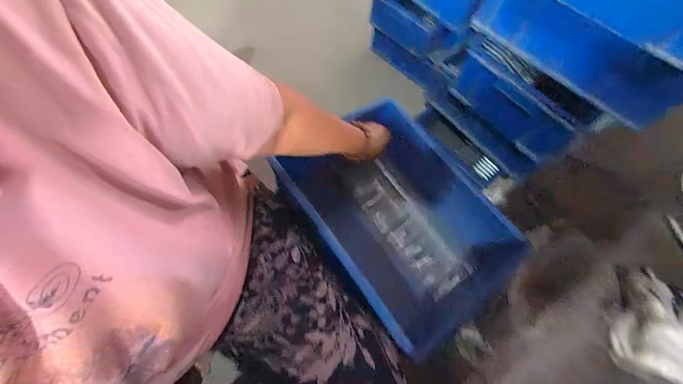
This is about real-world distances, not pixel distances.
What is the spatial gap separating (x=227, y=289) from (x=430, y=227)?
42.2cm

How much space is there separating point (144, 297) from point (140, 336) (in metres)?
0.04

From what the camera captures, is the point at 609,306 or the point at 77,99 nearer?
the point at 77,99

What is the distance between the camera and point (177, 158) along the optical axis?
21.2 centimetres

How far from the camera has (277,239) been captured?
1.446 ft

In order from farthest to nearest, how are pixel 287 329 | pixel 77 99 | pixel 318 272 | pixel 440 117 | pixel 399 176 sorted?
1. pixel 440 117
2. pixel 399 176
3. pixel 318 272
4. pixel 287 329
5. pixel 77 99

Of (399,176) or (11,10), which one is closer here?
(11,10)

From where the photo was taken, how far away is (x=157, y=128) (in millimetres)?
181

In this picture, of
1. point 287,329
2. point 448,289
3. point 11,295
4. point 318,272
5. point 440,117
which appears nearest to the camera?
point 11,295

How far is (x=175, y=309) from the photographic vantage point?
0.27 meters

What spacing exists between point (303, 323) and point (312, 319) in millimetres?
12

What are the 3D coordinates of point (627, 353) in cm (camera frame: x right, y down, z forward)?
(25.2, 14.2, 25.6)

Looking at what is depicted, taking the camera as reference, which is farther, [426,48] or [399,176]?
[426,48]

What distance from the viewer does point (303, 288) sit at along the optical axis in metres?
0.40

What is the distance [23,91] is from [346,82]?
163.4 cm

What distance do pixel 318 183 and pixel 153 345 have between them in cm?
41.7

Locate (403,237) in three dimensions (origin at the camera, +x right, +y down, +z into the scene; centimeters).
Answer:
(13.2, 9.7, 62.3)

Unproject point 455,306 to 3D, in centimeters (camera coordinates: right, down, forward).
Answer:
(21.2, 21.2, 54.0)

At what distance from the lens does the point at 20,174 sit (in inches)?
5.31

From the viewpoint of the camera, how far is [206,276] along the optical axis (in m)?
0.31

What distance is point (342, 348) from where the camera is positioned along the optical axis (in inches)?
14.26

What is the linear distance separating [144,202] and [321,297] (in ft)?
0.85

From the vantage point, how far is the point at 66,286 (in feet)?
0.58
